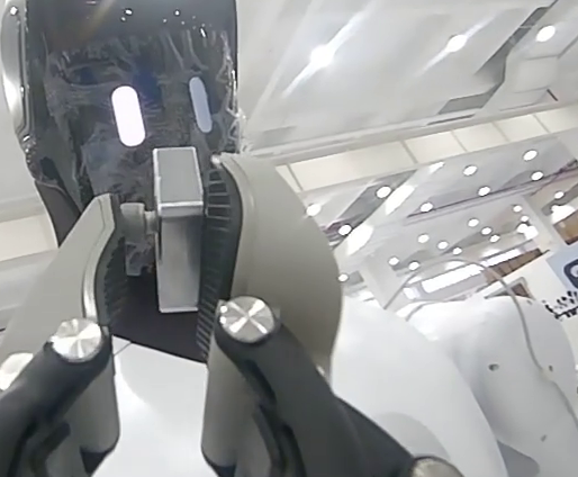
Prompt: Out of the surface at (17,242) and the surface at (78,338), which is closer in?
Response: The surface at (78,338)

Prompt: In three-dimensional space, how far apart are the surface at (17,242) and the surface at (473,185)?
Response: 5.58 metres

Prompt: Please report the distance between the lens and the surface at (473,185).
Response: 7.48 metres

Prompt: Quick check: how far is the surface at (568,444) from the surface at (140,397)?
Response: 0.36 metres

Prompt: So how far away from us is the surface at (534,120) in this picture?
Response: 7.43 metres

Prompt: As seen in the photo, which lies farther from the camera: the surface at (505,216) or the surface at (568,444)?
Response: The surface at (505,216)

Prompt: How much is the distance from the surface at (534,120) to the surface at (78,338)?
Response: 8.08 metres

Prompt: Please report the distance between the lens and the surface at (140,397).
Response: 0.29 metres

